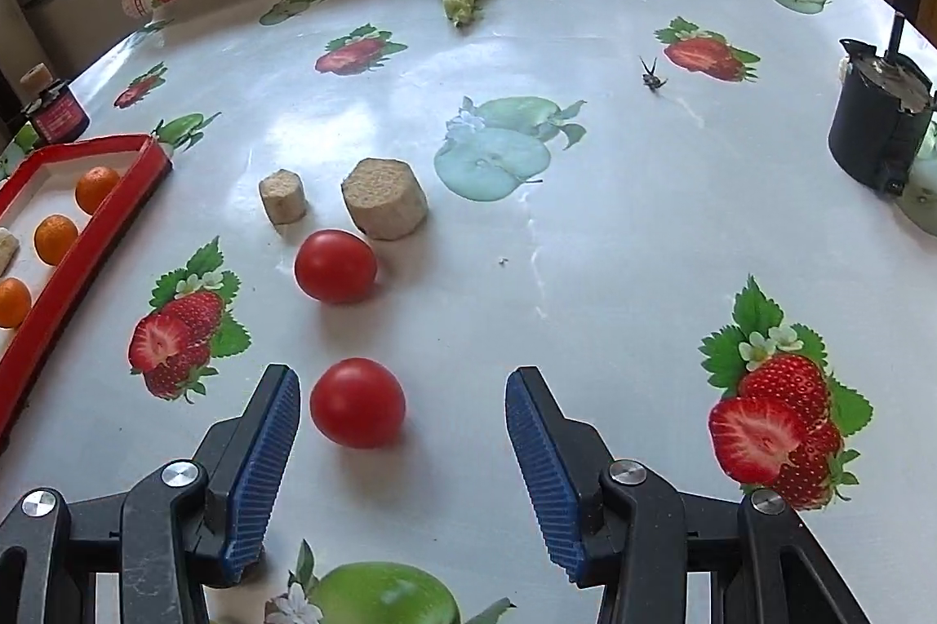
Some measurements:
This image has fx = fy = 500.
Q1. Taking max over x of the image's centre point and the small red fruit at (755, 435), which would be picked, the centre or the object?
A1. the object

Q2. Suppose a bug flipped the camera feed horizontally. Would the smooth red round tomato at (356, 401) then show up to the right or left of the small red fruit at (755, 435)?
A2. right

